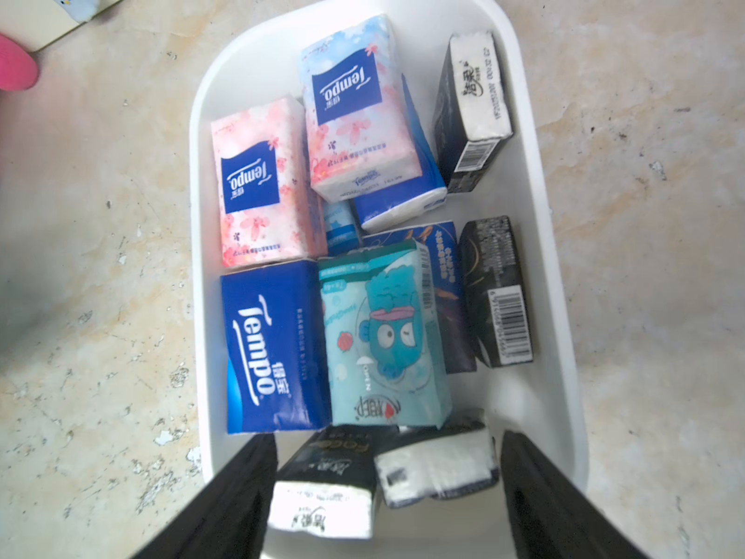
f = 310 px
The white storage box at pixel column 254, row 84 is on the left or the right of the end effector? left
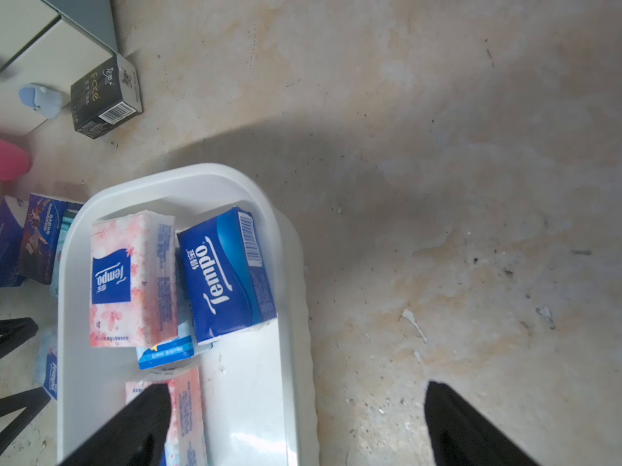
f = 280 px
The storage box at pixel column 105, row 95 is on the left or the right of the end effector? left
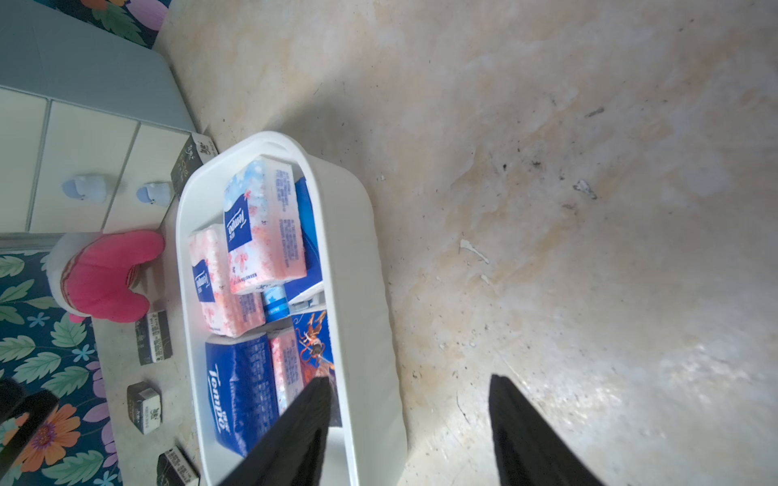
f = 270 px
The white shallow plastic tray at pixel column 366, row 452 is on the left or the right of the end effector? left
